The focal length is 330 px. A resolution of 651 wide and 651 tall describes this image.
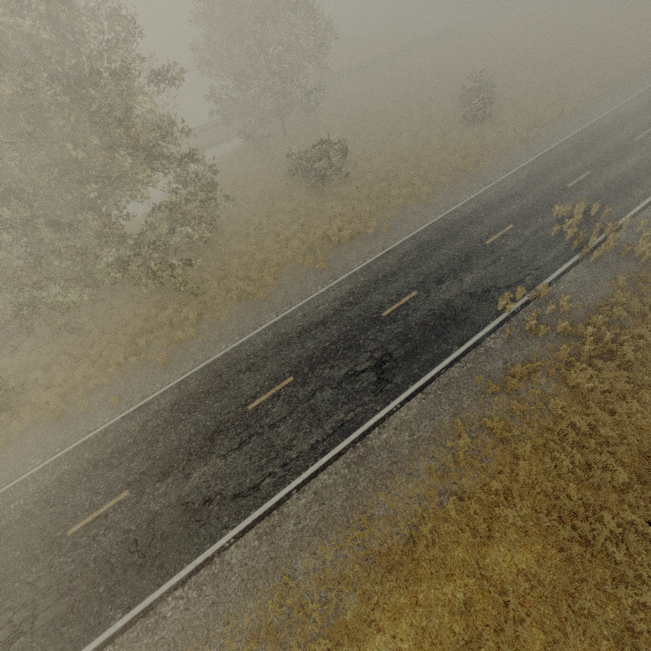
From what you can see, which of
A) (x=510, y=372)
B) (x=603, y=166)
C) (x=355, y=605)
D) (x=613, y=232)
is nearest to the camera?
(x=355, y=605)

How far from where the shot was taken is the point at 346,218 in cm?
2125

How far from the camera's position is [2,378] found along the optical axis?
16469mm

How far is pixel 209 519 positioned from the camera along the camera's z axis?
11172 millimetres

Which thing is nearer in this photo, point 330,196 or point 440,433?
point 440,433

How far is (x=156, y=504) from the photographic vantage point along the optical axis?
38.4 ft

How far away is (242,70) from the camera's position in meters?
23.7

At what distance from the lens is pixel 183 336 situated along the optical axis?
17250 mm

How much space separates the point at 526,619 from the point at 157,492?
39.6 ft

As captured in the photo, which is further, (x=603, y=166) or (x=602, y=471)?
(x=603, y=166)

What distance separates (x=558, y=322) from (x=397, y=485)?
9.93 metres

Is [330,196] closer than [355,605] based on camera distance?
No

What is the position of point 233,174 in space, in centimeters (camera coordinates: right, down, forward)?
(-808, -1325, 2856)

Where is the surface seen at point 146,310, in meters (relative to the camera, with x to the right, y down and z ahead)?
(-10.33, -0.85, 18.83)

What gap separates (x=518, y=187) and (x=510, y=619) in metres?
21.5

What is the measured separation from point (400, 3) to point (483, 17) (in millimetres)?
32152

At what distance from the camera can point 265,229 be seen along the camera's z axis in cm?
2228

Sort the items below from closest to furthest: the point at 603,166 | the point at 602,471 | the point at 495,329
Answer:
the point at 602,471
the point at 495,329
the point at 603,166

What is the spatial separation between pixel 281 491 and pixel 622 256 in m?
18.9

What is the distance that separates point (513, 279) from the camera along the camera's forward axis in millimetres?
15766

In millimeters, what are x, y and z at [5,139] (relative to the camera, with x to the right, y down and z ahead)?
(-12784, -7419, 13008)
